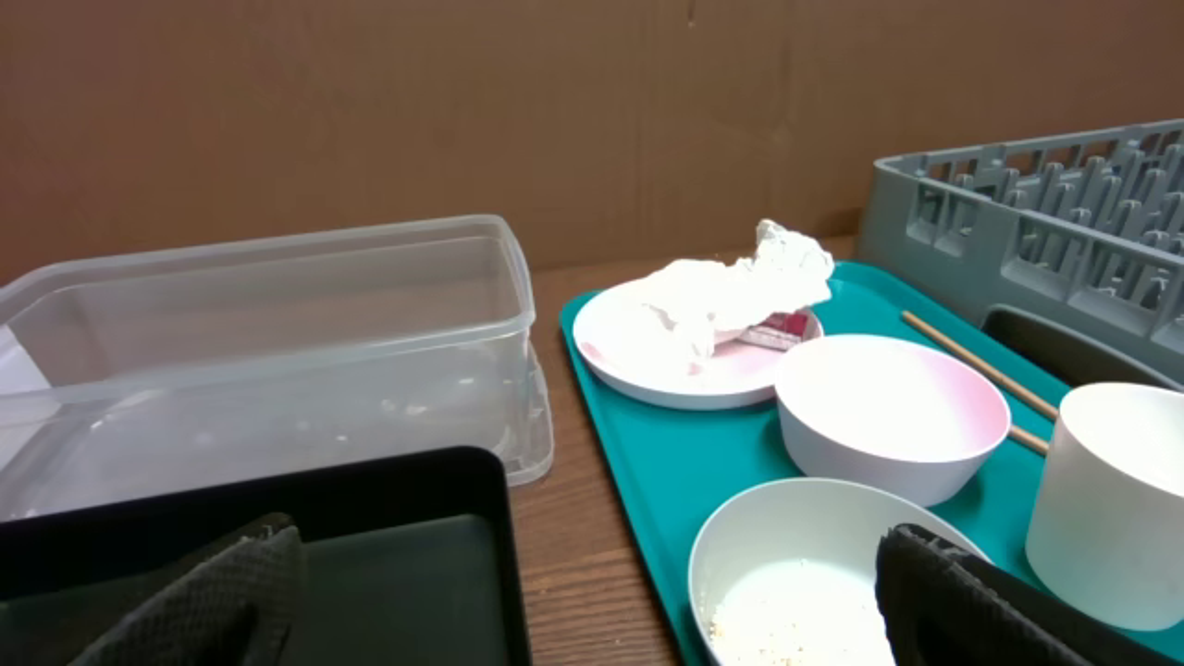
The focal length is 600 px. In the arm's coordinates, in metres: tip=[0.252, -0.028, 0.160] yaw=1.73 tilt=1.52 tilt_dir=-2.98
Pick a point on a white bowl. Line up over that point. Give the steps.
White bowl: at (894, 415)
Where the gripper would land: below the picture
Offset right in the picture ≈ 0.180 m
Offset up in the picture ≈ 0.232 m
Picture right, in the arm's axes = (cos(yaw), sin(yaw)) = (cos(1.73), sin(1.73)) = (-0.159, 0.987)
Picture up, in the arm's axes = (-sin(yaw), cos(yaw)) = (-0.987, -0.159)
Move = offset right * picture right + offset up * picture up = 0.180 * (-0.159, 0.987) + 0.232 * (-0.987, -0.159) = (-0.258, 0.141) m
Target = tip + move = (0.252, -0.028) + (-0.258, 0.141) = (-0.006, 0.113) m
Distance to move = sqrt((-0.258)^2 + 0.141^2) = 0.294 m
Already lined up (within 0.02 m)? 0.294 >= 0.02, so no
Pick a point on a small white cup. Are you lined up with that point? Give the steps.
Small white cup: at (1107, 517)
Where the gripper would land: below the picture
Offset right in the picture ≈ 0.195 m
Offset up in the picture ≈ 0.100 m
Picture right, in the arm's axes = (cos(yaw), sin(yaw)) = (cos(1.73), sin(1.73)) = (-0.159, 0.987)
Picture up, in the arm's axes = (-sin(yaw), cos(yaw)) = (-0.987, -0.159)
Move = offset right * picture right + offset up * picture up = 0.195 * (-0.159, 0.987) + 0.100 * (-0.987, -0.159) = (-0.130, 0.177) m
Target = tip + move = (0.252, -0.028) + (-0.130, 0.177) = (0.122, 0.149) m
Distance to move = sqrt((-0.130)^2 + 0.177^2) = 0.220 m
Lined up (within 0.02 m)? 0.220 >= 0.02, so no
